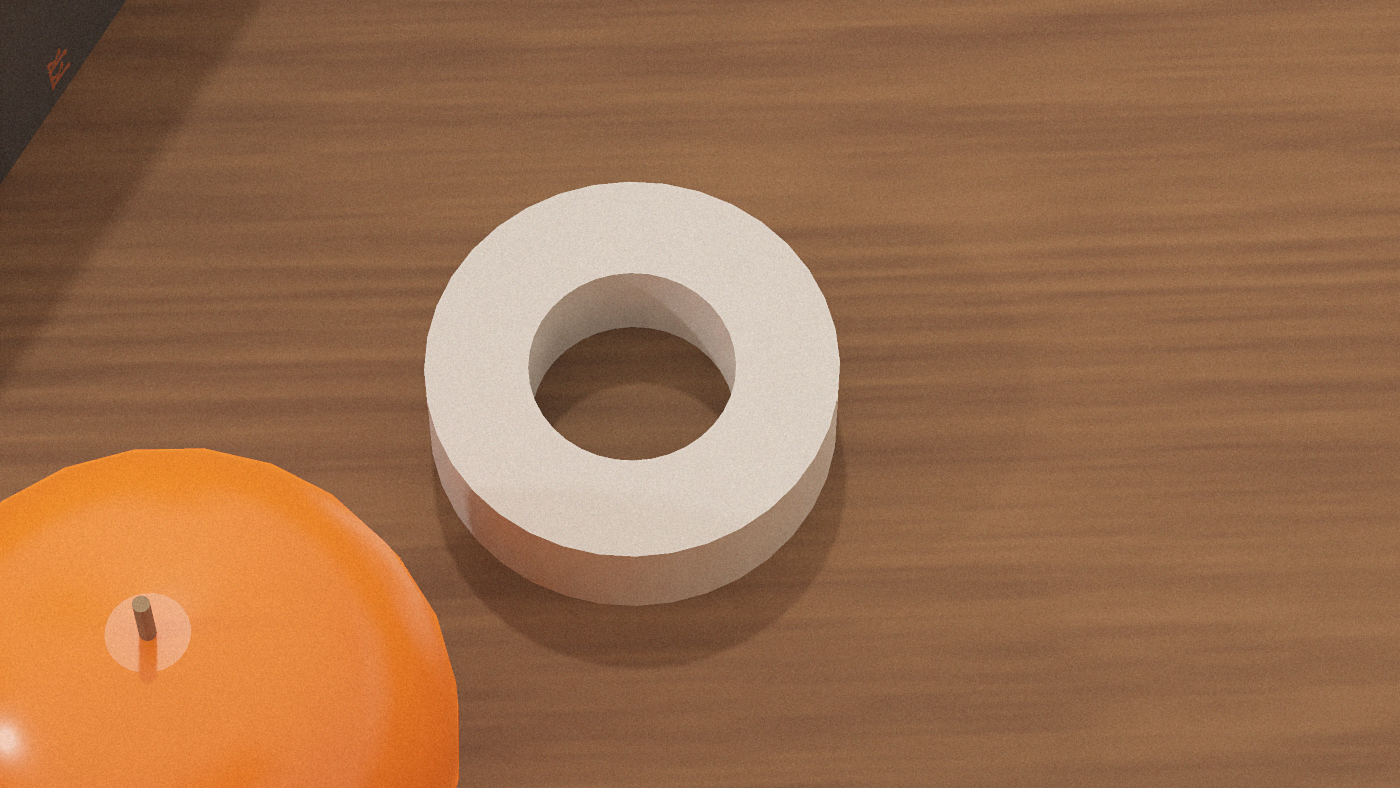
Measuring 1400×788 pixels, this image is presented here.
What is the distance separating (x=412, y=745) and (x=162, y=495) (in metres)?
0.050

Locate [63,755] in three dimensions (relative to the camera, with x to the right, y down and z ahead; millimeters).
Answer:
(-88, 50, 739)

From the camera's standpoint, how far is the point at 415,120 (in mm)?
865

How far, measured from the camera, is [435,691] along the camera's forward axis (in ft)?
2.507

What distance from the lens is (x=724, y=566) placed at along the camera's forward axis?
82.3 cm

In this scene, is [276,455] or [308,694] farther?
[276,455]

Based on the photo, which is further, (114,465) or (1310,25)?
(1310,25)

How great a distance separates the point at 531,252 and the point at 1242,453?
0.116m

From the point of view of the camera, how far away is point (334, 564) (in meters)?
0.757

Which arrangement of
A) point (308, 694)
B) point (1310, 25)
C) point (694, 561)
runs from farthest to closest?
point (1310, 25), point (694, 561), point (308, 694)

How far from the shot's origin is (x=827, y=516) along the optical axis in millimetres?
835

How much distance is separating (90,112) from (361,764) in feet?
0.525

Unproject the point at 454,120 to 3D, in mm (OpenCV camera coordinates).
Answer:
(-40, -44, 865)

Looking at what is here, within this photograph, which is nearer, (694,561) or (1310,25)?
(694,561)

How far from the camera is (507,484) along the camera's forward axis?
32.13 inches

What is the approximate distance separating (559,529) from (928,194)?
0.091m

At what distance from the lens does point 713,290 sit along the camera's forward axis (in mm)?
830

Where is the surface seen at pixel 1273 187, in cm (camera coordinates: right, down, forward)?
(9.2, -3.3, 86.0)

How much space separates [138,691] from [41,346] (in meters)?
0.121

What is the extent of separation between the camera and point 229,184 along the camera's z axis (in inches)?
33.84

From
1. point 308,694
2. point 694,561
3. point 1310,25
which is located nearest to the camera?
point 308,694

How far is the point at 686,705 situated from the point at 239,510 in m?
0.095

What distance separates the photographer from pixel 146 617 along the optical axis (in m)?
0.735
